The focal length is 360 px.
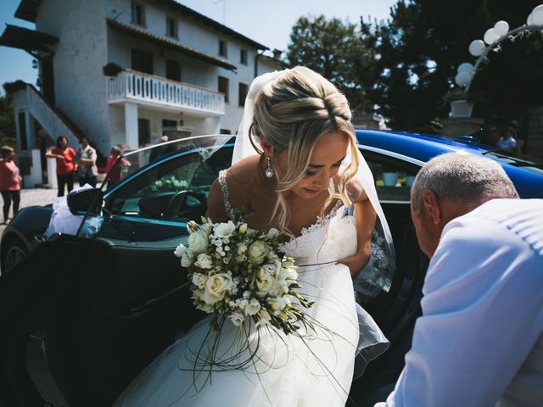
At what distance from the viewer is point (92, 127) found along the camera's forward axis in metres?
16.5

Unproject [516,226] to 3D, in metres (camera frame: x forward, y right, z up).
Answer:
(0.73, 0.50, -0.05)

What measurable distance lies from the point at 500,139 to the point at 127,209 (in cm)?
971

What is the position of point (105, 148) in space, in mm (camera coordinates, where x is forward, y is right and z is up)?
(15867, -7353, 2426)

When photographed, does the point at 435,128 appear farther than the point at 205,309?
Yes

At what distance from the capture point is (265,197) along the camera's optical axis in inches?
68.4

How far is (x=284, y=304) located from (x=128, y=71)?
1618 centimetres

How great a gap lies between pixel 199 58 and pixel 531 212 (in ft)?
66.9

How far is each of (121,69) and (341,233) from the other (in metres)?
15.8

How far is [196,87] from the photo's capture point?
18219 mm

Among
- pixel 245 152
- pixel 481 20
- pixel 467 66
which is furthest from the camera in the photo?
pixel 481 20

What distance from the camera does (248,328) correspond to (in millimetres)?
1440

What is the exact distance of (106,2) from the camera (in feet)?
51.3

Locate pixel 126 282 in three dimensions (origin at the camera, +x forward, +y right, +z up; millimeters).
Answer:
(1290, -521, -286)

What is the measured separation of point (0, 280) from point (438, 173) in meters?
1.41

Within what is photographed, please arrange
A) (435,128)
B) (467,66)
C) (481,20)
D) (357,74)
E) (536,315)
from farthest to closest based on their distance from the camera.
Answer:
(357,74)
(435,128)
(481,20)
(467,66)
(536,315)

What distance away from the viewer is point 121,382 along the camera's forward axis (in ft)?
4.53

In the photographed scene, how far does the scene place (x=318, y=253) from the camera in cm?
171

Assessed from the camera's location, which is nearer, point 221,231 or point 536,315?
point 536,315

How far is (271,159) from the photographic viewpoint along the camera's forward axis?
5.44 feet

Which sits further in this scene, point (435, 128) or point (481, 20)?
point (435, 128)

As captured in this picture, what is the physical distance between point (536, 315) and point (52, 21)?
23.3m

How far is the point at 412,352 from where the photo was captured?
0.81 meters
